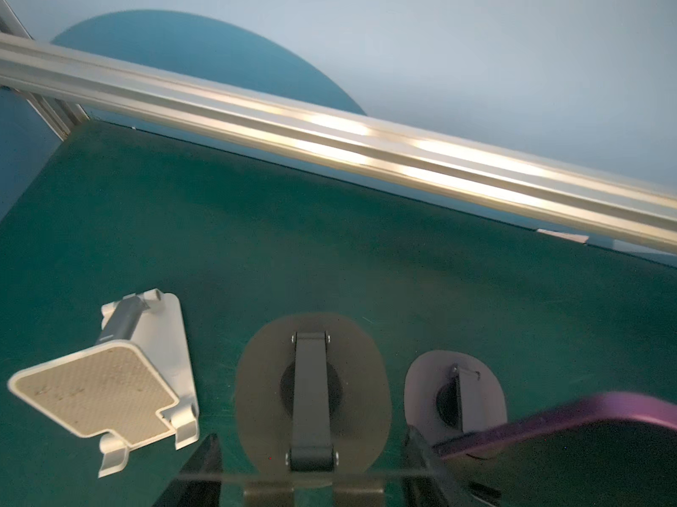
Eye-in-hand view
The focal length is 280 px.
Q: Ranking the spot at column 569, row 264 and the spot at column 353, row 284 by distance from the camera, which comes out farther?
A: The spot at column 569, row 264.
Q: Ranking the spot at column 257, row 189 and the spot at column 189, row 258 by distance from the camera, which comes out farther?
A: The spot at column 257, row 189.
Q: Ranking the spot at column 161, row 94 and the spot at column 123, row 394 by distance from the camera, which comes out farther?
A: The spot at column 161, row 94.
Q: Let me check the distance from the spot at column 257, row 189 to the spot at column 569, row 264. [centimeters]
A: 32.9cm.
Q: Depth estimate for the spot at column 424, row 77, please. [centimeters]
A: 23.4cm.
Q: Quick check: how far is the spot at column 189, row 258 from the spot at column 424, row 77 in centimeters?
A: 24.5cm.
